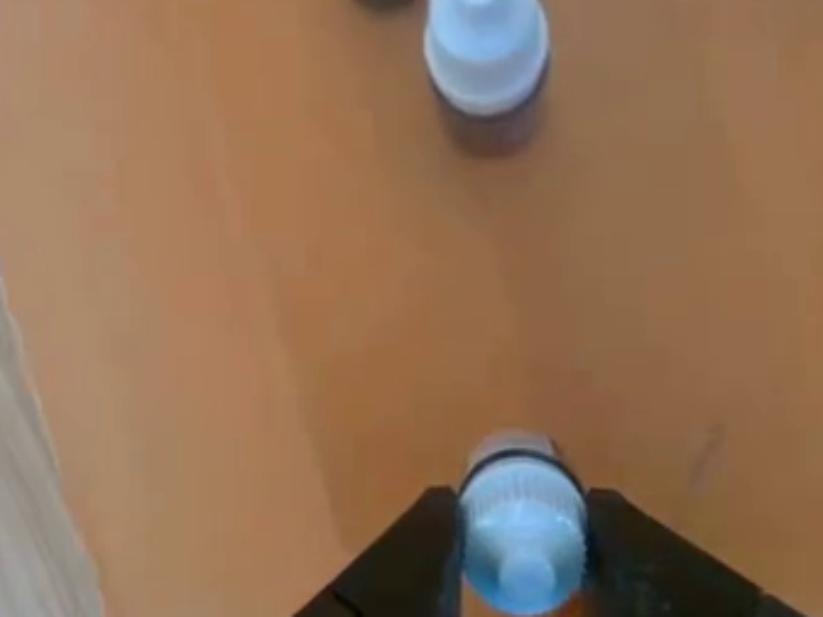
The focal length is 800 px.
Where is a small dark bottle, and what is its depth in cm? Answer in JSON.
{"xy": [488, 37], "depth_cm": 10.5}
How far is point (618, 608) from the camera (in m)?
0.091
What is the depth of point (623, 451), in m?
0.145
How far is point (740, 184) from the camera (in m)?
0.141
